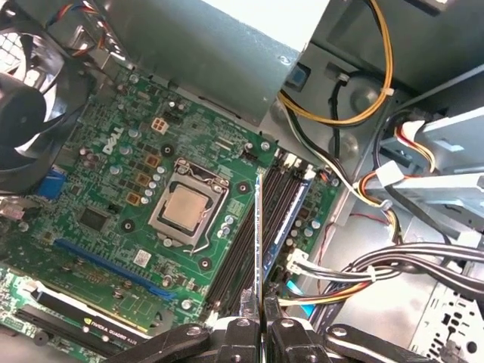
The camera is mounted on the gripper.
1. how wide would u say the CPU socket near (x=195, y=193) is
about 1.9 inches
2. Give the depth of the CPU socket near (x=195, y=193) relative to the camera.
about 10.4 inches
